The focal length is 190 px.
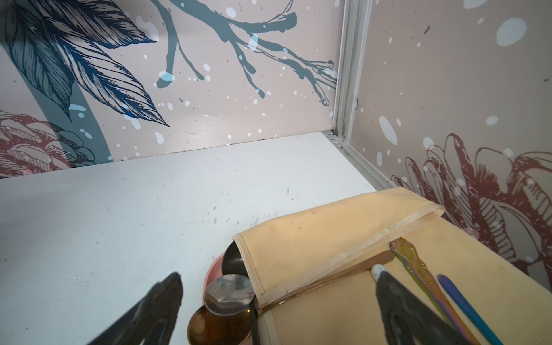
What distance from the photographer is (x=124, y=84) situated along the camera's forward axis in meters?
0.410

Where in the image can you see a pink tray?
(213, 269)

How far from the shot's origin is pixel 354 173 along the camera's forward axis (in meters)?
0.349

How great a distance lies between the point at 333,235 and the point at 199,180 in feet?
0.814

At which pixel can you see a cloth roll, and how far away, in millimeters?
[328, 239], 221 millimeters

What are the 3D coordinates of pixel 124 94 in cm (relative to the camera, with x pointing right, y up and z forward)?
(-33.1, 15.4, 41.8)

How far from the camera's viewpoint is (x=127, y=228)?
0.271 m

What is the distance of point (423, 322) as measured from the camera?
0.222ft

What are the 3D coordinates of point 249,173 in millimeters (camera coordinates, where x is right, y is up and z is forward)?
(-51, -5, 364)

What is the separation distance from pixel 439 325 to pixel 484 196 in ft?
0.900

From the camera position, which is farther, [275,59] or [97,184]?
[275,59]

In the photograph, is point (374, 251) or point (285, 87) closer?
point (374, 251)

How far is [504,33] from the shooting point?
8.00 inches

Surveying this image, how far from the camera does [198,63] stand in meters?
0.424

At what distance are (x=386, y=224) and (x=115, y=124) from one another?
0.561 m

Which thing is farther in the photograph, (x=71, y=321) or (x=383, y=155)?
(x=383, y=155)

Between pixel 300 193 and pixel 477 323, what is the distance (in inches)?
8.55

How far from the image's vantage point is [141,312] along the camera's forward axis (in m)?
0.071

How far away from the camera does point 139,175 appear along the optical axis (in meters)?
0.372
